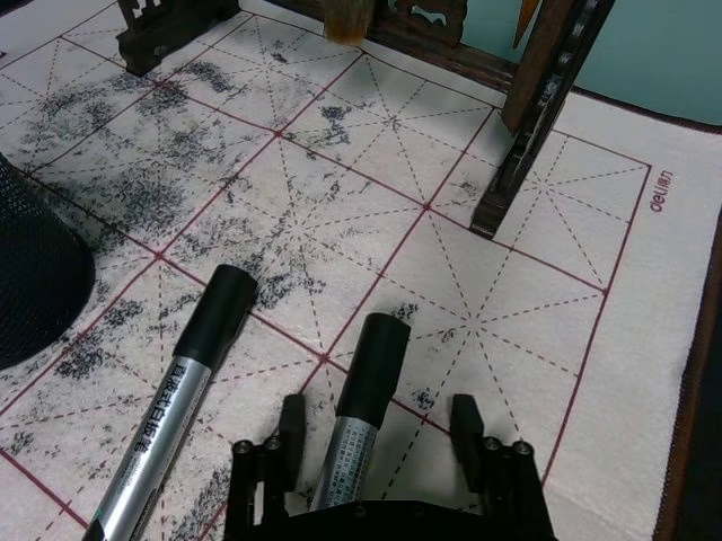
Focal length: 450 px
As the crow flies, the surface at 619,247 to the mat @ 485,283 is 7.6 cm.
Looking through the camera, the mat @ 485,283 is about 21.5 cm away.
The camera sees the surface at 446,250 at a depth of 22.4 cm.
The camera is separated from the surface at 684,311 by 20.7 cm.
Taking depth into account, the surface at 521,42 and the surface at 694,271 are 14.2 cm apart.
